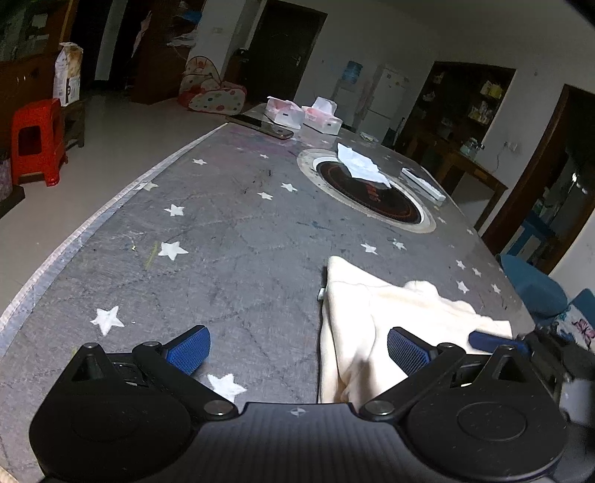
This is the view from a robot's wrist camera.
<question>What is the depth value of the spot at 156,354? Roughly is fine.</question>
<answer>Estimated at 8 cm.</answer>
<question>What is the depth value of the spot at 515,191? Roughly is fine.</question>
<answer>Estimated at 185 cm.</answer>
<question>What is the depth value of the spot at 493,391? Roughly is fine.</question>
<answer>Estimated at 6 cm.</answer>
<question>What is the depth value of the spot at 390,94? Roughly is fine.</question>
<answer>Estimated at 364 cm.</answer>
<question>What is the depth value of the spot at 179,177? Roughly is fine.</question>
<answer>Estimated at 32 cm.</answer>
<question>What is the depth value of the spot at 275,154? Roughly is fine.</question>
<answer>Estimated at 49 cm.</answer>
